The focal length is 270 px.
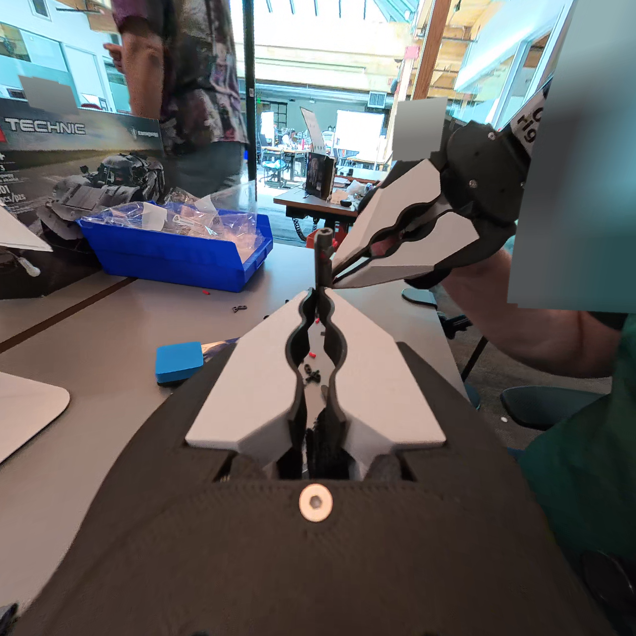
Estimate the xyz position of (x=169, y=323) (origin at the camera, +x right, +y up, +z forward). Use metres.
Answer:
(-0.226, -0.009, 0.408)

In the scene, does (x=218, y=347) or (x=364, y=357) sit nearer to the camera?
(x=364, y=357)

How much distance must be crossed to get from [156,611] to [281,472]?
226mm

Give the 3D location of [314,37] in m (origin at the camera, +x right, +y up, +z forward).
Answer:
(-0.069, 5.062, 4.822)

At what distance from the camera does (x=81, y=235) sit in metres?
0.475

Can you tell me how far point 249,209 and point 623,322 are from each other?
2.029 feet

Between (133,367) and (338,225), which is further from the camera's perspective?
(338,225)

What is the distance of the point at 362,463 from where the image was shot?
73 millimetres

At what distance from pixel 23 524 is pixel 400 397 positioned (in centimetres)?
29.5

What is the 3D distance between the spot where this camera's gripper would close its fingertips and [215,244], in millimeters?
358

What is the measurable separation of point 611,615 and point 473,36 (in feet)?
23.233

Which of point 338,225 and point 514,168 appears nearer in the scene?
point 514,168

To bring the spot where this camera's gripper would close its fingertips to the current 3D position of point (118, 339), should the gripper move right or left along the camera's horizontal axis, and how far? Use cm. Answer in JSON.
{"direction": "left", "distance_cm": 27.6}

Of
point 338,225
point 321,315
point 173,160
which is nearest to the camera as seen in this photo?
point 321,315

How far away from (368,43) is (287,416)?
271.08 inches

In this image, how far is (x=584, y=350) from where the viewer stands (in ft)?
1.010

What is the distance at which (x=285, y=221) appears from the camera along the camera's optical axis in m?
3.758

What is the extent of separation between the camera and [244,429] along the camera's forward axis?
0.066m

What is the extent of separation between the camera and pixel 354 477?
23.0 centimetres

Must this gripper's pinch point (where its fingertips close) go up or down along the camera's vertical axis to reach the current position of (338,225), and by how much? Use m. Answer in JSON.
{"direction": "up", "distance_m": 0.908}

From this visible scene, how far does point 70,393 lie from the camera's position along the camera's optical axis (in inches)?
11.38

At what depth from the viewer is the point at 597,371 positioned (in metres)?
0.314

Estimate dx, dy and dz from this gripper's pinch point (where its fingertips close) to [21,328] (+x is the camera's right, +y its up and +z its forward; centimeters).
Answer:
(-40.6, -3.0, 21.4)

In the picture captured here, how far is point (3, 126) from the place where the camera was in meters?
0.351

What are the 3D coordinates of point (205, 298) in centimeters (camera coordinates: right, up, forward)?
(-20.2, 3.6, 48.1)

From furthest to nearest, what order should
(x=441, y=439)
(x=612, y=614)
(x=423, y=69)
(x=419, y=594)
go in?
(x=423, y=69) > (x=612, y=614) > (x=441, y=439) > (x=419, y=594)

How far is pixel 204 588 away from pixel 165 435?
0.034 meters
